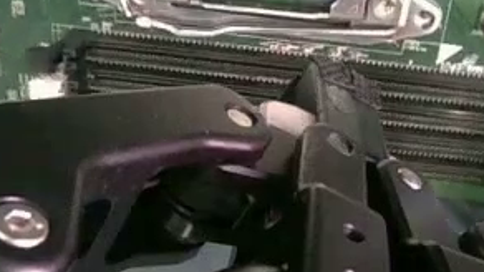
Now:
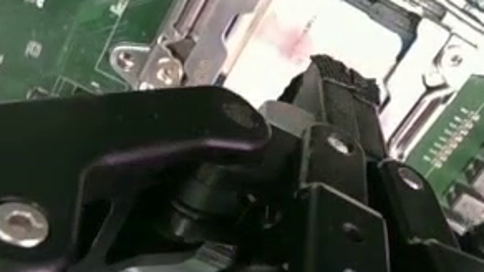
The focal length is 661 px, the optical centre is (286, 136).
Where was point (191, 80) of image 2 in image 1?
out of view
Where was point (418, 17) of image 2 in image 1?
out of view
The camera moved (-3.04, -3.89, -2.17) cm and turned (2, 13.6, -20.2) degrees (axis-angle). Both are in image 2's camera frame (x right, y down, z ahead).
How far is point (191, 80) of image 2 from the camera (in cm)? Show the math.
Same point in image 1: out of view, so can't triangulate
Depth by eye ≈ 19.1 cm
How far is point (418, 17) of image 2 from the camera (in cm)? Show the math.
Same point in image 1: out of view, so can't triangulate
Depth by eye ≈ 18.4 cm
